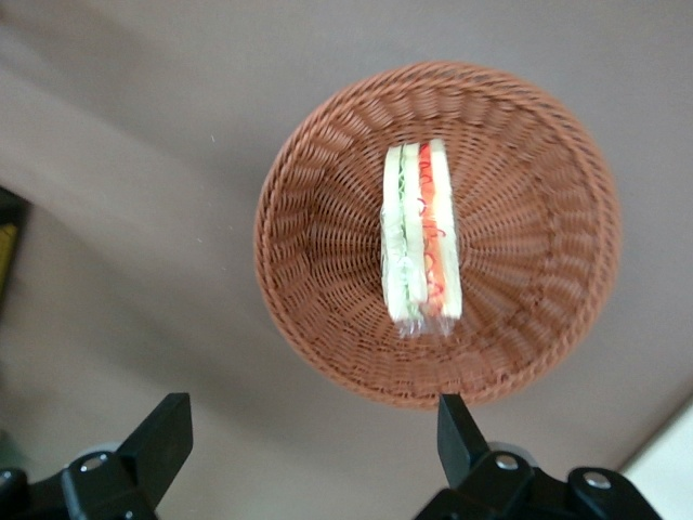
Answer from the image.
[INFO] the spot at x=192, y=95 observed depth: 37.8 centimetres
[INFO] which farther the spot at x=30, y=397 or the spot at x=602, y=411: the spot at x=30, y=397
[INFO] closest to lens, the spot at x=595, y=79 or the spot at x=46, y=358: the spot at x=595, y=79
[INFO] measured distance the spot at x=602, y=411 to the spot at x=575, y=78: 32.5 centimetres
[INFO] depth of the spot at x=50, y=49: 37.8 centimetres
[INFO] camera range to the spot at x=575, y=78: 34.4 centimetres
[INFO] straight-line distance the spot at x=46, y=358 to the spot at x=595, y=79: 62.4 centimetres
